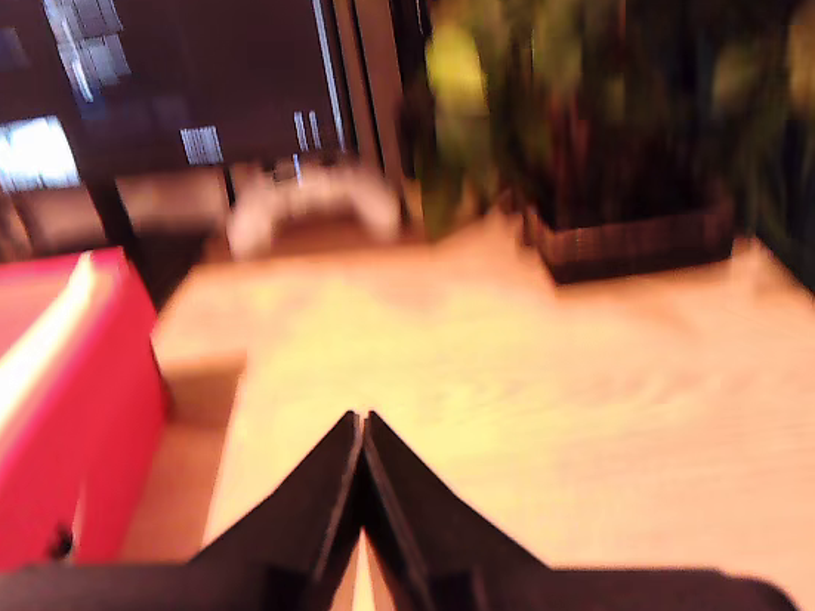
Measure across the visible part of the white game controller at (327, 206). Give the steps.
Physical size ≈ 15.2 cm
Endpoints: (229, 218), (397, 198)
Size in pixels = √((397 − 229)² + (218 − 198)²) = 169 px
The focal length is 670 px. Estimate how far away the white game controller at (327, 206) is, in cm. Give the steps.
Depth = focal length × physical size / size in pixels = 670 × 15.2 / 169 = 60.3 cm
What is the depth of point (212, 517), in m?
0.357
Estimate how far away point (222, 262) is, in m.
0.606
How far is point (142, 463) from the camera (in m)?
0.390
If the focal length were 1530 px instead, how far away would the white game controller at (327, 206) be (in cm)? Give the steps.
Depth = focal length × physical size / size in pixels = 1530 × 15.2 / 169 = 137.6 cm
